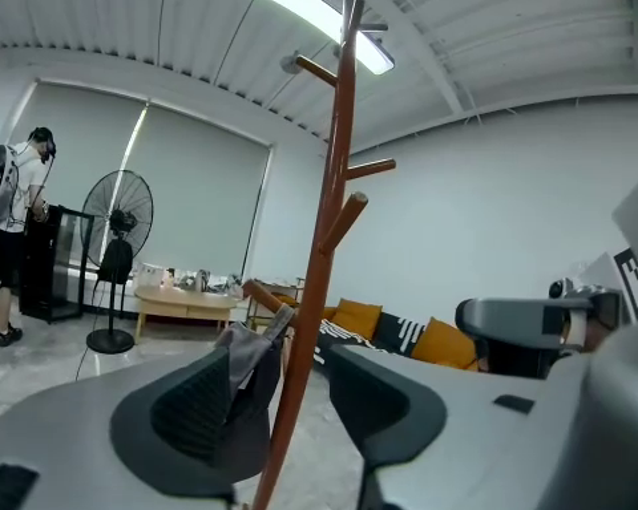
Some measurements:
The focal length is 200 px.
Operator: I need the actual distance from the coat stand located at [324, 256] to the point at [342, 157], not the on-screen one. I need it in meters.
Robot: Close to 0.147m.
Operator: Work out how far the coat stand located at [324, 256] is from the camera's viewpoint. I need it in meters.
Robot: Depth: 0.259m.
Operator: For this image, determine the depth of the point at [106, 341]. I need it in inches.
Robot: 38.4in.
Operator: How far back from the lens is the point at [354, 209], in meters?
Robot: 0.193m.
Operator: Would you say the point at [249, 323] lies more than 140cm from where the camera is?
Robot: Yes
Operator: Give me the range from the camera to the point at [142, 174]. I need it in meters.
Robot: Its depth is about 1.641m.
